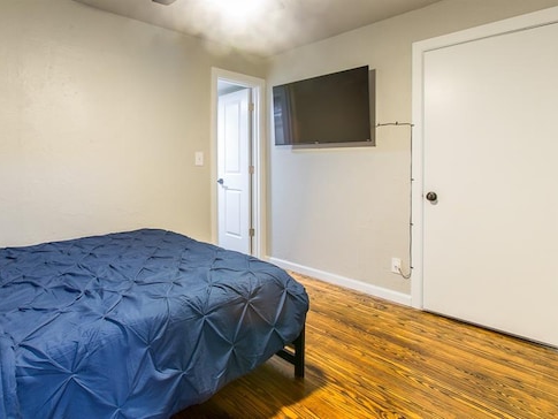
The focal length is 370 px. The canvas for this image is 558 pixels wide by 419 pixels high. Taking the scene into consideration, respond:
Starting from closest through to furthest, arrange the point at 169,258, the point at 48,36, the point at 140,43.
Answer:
the point at 169,258 < the point at 48,36 < the point at 140,43

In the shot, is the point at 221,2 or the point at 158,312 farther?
the point at 221,2

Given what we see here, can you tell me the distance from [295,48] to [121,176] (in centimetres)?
211

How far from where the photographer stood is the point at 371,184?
324cm

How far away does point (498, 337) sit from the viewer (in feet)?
8.48

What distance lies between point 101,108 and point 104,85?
0.59 feet

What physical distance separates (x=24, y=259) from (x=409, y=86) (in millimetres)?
2878

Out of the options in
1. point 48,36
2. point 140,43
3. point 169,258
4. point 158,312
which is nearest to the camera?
point 158,312

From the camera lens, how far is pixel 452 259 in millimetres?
2823

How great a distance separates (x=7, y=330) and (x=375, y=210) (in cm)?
273

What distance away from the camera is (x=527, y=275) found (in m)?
2.52

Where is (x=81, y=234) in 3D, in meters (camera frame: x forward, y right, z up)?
(2.70, -1.51, -0.19)

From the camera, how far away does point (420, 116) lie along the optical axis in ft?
9.49

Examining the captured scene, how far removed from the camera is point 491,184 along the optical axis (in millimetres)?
2616

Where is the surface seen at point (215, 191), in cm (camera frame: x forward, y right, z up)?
(358, -63, 17)

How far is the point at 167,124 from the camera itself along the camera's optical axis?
3.18 m

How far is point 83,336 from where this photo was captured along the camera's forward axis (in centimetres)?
114

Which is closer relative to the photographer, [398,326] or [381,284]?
[398,326]

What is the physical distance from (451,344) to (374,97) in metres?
1.96

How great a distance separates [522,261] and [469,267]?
0.32 metres

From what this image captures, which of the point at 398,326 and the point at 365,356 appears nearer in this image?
the point at 365,356

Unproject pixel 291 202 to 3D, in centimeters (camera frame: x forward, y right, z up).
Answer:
(388, 12, 8)

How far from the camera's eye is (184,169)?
3.33 meters
